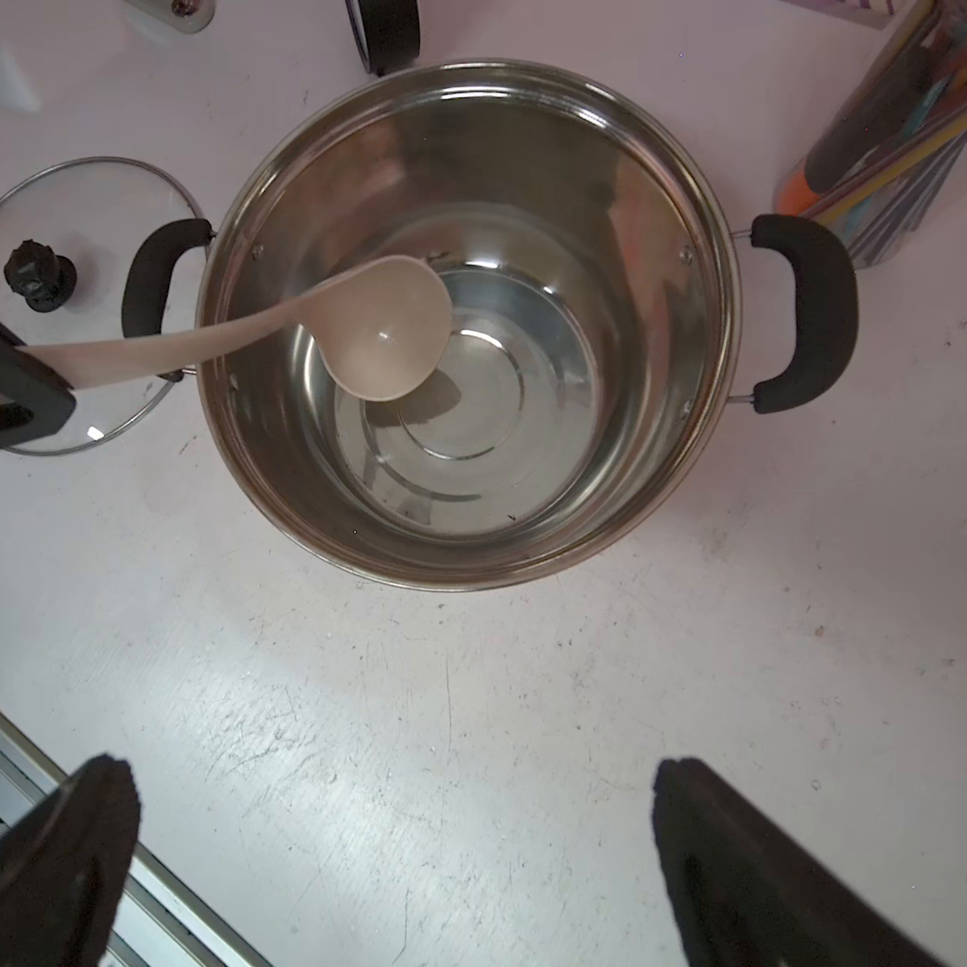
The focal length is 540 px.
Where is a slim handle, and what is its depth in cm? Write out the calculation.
Location: (809, 246)
Edge pixels: (803, 218), (805, 402)
Apparent size = √((805 - 803)² + (402 - 218)²) = 184 px
Actual size ≈ 7.7 cm
Depth = focal length · actual size / apparent size = 540 · 7.7 / 184 = 22.6 cm
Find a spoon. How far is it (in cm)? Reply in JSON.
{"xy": [374, 313], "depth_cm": 34.2}
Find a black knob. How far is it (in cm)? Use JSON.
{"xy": [40, 273], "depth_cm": 39.9}
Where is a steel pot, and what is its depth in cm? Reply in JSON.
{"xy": [491, 169], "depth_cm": 33.3}
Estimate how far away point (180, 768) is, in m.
0.36
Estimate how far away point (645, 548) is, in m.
0.34
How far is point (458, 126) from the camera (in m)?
0.32
